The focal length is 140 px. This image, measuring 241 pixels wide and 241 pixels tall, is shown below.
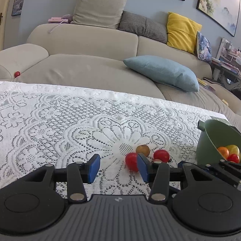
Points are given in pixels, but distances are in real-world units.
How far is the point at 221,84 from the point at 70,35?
1751 millimetres

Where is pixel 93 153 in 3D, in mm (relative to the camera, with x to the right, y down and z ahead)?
(-50, 60, 243)

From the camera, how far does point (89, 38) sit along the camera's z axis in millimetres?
988

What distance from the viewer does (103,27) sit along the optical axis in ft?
3.306

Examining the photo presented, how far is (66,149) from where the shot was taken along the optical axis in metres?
0.233

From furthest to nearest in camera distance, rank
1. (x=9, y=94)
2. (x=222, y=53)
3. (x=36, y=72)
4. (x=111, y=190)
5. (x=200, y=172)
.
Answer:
1. (x=222, y=53)
2. (x=36, y=72)
3. (x=9, y=94)
4. (x=111, y=190)
5. (x=200, y=172)

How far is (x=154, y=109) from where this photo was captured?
0.446 metres

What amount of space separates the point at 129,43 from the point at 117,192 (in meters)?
1.181

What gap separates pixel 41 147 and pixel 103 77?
1.466ft

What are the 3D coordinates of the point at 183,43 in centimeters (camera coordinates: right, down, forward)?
(64.5, -78.9, 115.0)

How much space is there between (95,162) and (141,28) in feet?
4.304

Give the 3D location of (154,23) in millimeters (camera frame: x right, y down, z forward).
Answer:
(336, -953, 1082)

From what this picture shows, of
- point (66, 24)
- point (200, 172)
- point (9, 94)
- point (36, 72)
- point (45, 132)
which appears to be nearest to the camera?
point (200, 172)

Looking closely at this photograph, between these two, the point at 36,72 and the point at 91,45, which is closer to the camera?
the point at 36,72

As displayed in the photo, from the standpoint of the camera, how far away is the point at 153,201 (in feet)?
0.181

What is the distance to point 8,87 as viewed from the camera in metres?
0.366

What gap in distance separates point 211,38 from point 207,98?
45.94 inches

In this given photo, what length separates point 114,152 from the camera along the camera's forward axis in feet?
0.841

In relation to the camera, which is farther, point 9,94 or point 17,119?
point 9,94

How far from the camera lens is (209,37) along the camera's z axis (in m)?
1.237

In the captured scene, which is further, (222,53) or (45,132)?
(222,53)

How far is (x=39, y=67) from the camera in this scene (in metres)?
0.570

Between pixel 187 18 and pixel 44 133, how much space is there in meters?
1.625
